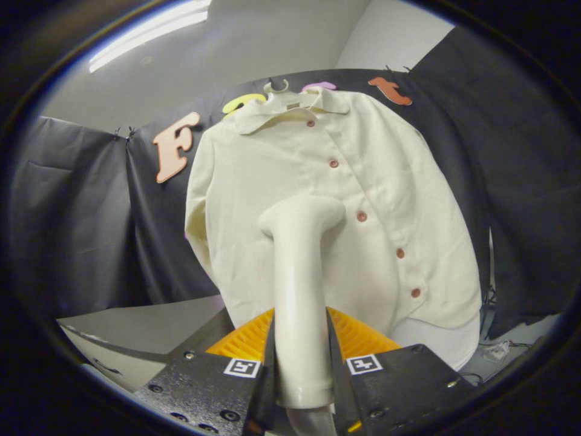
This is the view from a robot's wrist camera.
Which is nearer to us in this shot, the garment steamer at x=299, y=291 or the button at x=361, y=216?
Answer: Going with the garment steamer.
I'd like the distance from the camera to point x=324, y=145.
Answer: Point x=324, y=145 sits about 29.8 cm away.
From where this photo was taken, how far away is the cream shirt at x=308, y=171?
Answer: 28.7 cm, roughly.
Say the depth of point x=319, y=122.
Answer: Approximately 31.3 cm.
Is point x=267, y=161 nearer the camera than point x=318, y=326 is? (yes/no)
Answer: No
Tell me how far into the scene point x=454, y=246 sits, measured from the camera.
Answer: 22.7 cm, roughly.
